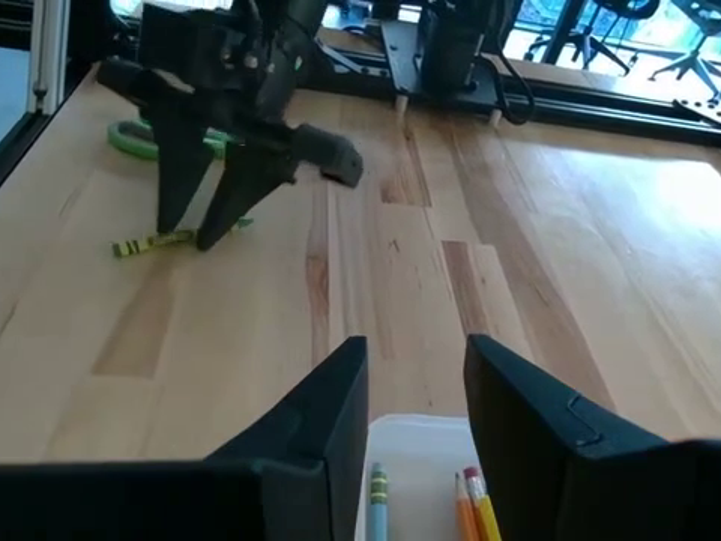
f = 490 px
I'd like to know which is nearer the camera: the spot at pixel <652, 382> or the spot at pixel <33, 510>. The spot at pixel <33, 510>
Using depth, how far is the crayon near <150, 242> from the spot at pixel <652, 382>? 33.8 centimetres
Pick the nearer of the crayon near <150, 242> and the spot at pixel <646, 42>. The crayon near <150, 242>
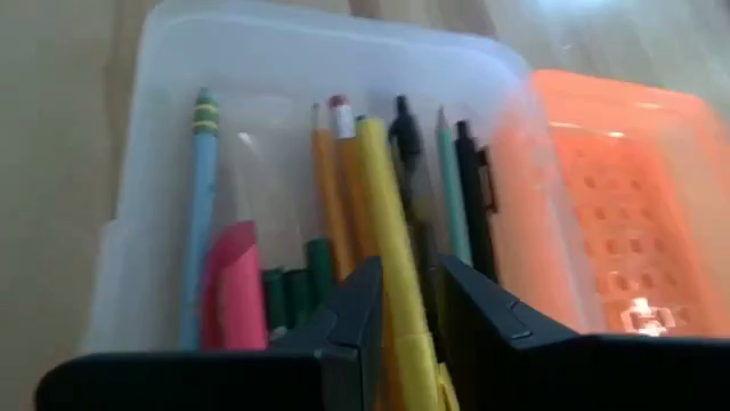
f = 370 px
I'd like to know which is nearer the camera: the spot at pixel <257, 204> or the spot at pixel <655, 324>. The spot at pixel <257, 204>
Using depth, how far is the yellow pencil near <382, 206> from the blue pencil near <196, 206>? 5.8 centimetres
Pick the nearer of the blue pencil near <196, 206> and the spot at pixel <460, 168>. The blue pencil near <196, 206>
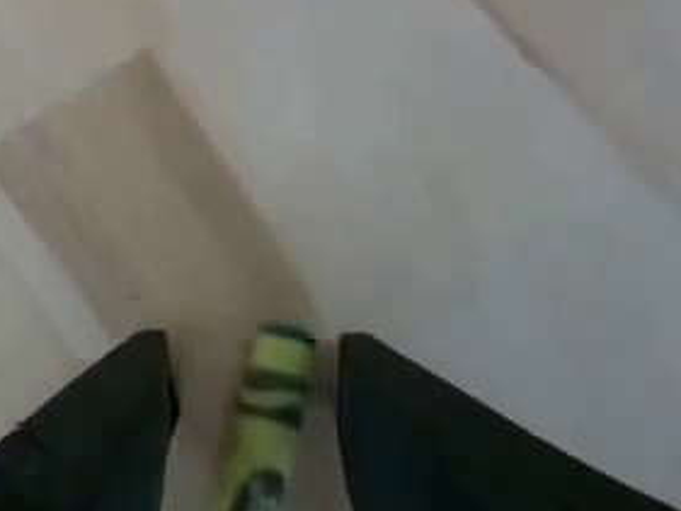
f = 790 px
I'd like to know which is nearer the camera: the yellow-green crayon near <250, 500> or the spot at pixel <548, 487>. The spot at pixel <548, 487>
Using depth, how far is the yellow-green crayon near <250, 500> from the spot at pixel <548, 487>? 4.2 centimetres
